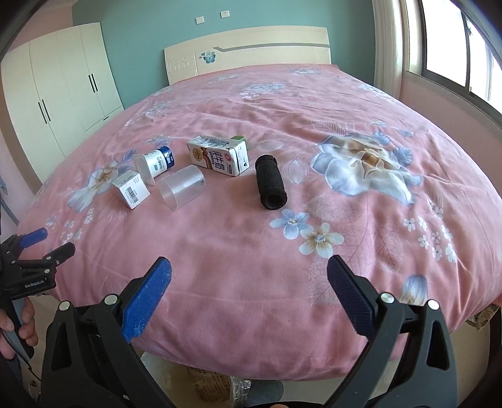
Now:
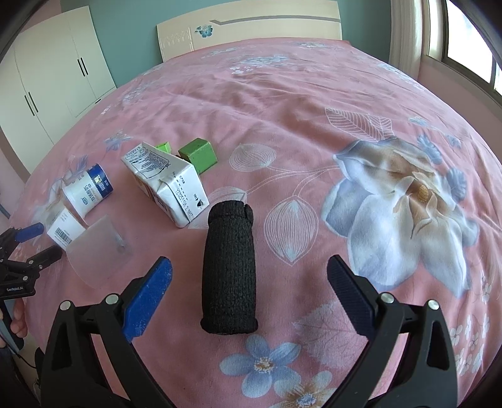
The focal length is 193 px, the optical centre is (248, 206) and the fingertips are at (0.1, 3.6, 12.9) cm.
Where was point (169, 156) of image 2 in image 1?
[227, 140]
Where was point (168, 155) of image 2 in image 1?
[225, 139]
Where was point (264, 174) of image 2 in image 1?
[278, 151]
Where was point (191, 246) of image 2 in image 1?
[242, 183]
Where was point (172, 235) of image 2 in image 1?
[229, 180]
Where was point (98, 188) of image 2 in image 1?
[166, 160]
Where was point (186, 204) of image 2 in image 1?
[240, 162]
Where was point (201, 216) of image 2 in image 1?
[246, 170]
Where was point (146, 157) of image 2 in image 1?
[208, 141]
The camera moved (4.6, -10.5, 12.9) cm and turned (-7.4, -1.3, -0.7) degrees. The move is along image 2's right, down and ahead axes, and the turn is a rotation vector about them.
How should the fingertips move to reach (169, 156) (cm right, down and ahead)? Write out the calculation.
In image 1: (227, 140)
Lens distortion: too large to triangulate
Depth ≈ 16.3 cm
Right of the camera ≈ -7.3 cm
Down from the camera ≈ -4.5 cm
From the fingertips = (right, down, depth) − fingertips = (-7.3, -4.5, 16.3) − (0.1, 3.6, 12.9) = (-7.4, -8.1, 3.4) cm
Would the fingertips close on that exact spot? no
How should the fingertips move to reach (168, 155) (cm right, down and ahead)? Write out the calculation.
In image 1: (225, 139)
Lens distortion: too large to triangulate
Depth ≈ 16.5 cm
Right of the camera ≈ -7.6 cm
Down from the camera ≈ -4.8 cm
From the fingertips = (right, down, depth) − fingertips = (-7.6, -4.8, 16.5) − (0.1, 3.6, 12.9) = (-7.7, -8.4, 3.6) cm
Would the fingertips close on that exact spot? no
